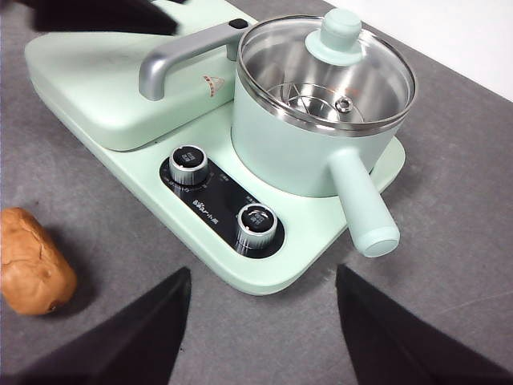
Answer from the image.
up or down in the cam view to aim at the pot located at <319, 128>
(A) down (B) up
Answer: B
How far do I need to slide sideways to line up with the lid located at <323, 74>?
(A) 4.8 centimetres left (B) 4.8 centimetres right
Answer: B
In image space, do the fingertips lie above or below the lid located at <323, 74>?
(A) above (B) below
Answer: B
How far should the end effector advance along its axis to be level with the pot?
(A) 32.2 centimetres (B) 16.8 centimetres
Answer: B
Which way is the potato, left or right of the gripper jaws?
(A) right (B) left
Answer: B
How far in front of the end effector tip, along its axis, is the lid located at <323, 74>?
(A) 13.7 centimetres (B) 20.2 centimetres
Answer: B
